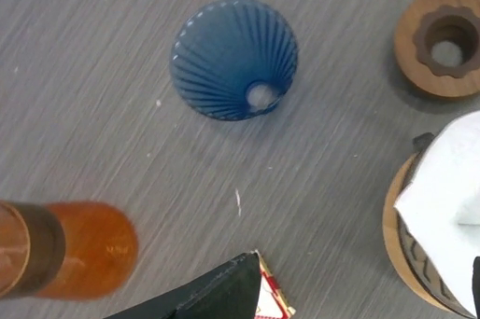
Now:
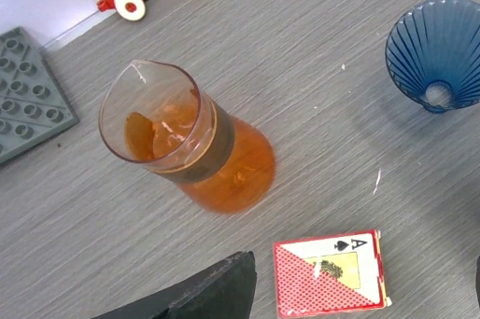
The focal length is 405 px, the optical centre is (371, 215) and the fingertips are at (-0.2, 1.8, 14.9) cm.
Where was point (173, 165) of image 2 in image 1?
out of view
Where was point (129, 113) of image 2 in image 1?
out of view
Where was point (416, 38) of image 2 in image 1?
[203, 63]
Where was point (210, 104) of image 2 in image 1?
[9, 209]
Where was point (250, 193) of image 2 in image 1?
[122, 264]
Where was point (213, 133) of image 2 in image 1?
[28, 236]
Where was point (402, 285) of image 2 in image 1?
[302, 288]
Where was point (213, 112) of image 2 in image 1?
[15, 215]
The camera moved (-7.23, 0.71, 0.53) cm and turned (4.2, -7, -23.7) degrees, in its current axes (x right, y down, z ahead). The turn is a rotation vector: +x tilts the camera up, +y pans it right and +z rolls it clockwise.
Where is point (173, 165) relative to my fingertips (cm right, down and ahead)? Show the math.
In image 1: out of view, so can't triangulate
Depth by eye ≈ 27.3 cm
Right of the camera ≈ -13.5 cm
Down from the camera ≈ -3.4 cm
Offset = (right, down, depth) - fingertips = (-13.5, -3.4, 27.3) - (-0.2, 1.8, 14.9) = (-13.3, -5.2, 12.4) cm
Between the fingers? no
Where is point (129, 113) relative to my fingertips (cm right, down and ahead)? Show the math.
In image 1: out of view, so can't triangulate
Depth by eye ≈ 29.0 cm
Right of the camera ≈ -17.5 cm
Down from the camera ≈ -7.4 cm
Offset = (right, down, depth) - fingertips = (-17.5, -7.4, 29.0) - (-0.2, 1.8, 14.9) = (-17.3, -9.2, 14.1) cm
Between the fingers? no
